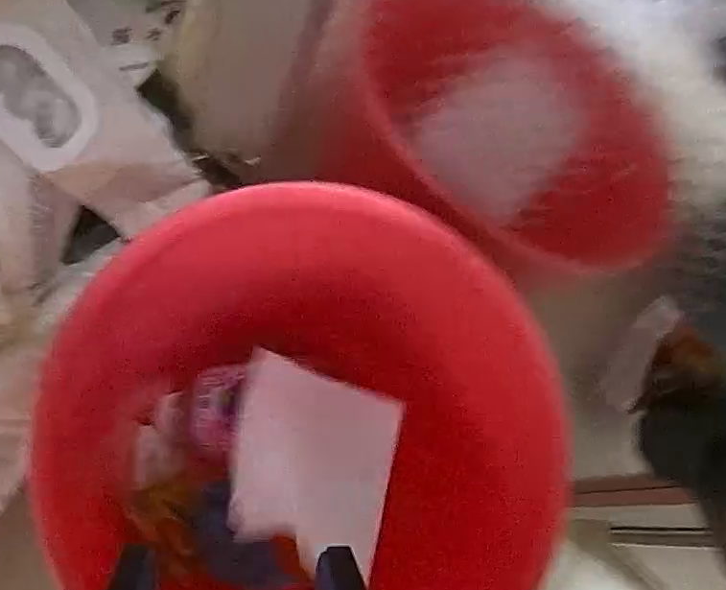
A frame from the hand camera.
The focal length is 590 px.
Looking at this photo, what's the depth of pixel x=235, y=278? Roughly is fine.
0.30 metres
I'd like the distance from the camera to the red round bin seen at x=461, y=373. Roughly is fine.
0.31 metres
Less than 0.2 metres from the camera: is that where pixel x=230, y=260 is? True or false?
False
